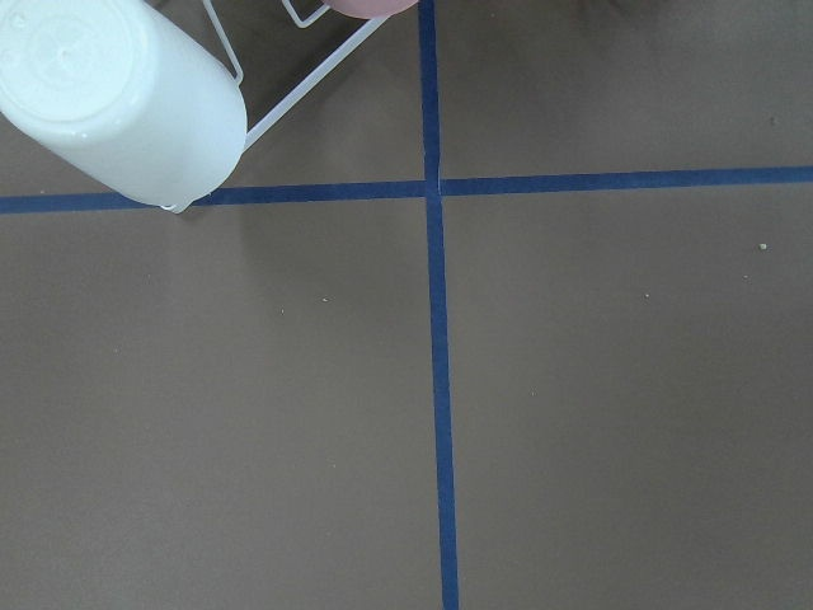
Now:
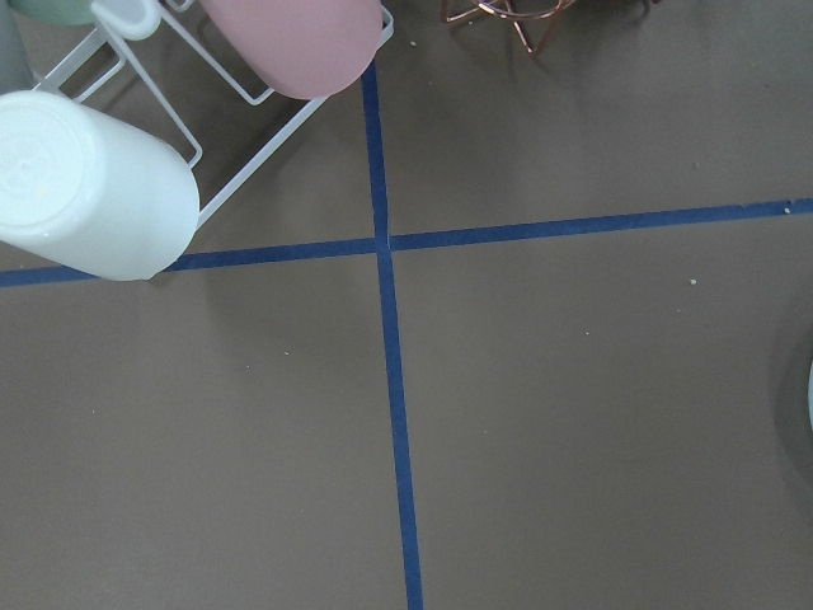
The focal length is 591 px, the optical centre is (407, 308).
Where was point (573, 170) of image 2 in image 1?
[642, 119]
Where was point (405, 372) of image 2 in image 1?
[449, 327]
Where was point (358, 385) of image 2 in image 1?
[399, 338]
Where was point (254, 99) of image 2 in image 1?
[303, 20]
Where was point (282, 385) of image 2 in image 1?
[318, 334]
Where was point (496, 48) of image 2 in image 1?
out of view
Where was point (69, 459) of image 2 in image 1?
[89, 400]
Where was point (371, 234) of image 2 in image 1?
[421, 176]
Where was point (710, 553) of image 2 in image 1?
[759, 533]
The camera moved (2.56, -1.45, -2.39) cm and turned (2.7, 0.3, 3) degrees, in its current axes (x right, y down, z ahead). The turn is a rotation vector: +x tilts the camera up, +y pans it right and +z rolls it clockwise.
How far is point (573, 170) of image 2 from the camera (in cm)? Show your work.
Match in image 1: (642, 119)
Lens distortion: small
Without the rotation = (642, 119) rotated by (-2.7, -0.3, -3) degrees = (626, 138)
Parallax in x = 626 − 573 = 53 px
Pixels from centre = 626 − 407 = 219 px
Depth = (focal length × move right − pixels from centre × move ahead) / parallax = (591 × 2.56 − 219 × (-2.39)) / 53 = (1512.96 − (-523.41)) / 53 = 2036.37 / 53 = 38.4 cm
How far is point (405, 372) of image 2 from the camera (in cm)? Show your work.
Match in image 1: (449, 327)
Lens distortion: small
Without the rotation = (449, 327) rotated by (-2.7, -0.3, -3) degrees = (448, 353)
Parallax in x = 448 − 405 = 43 px
Pixels from centre = 448 − 407 = 41 px
Depth = (focal length × move right − pixels from centre × move ahead) / parallax = (591 × 2.56 − 41 × (-2.39)) / 43 = (1512.96 − (-97.99)) / 43 = 1610.95 / 43 = 37.5 cm
